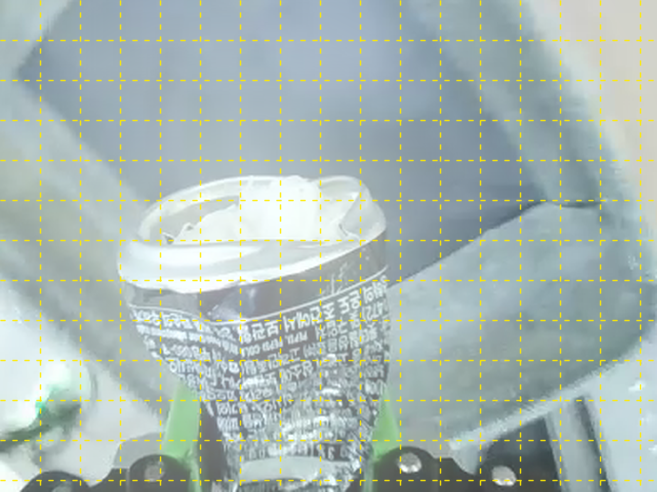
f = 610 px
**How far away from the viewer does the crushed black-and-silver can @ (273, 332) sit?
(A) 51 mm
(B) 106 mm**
B

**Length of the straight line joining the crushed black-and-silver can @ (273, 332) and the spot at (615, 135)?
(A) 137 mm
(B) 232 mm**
B

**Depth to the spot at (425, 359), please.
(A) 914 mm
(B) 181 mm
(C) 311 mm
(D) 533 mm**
C

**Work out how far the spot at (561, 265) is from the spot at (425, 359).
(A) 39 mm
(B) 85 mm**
B

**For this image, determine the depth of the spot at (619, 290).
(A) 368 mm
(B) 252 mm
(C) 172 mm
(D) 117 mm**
B

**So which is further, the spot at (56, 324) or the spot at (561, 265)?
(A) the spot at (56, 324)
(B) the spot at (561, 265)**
B

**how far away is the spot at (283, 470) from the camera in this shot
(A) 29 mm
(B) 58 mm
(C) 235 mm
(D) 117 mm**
D

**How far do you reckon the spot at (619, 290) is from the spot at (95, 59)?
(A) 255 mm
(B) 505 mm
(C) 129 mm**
A

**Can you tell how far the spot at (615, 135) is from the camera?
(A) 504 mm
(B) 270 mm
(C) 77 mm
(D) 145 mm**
B

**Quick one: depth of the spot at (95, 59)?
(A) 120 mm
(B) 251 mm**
B

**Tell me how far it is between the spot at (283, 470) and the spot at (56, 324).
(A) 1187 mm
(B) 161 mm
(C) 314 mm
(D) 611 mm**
B

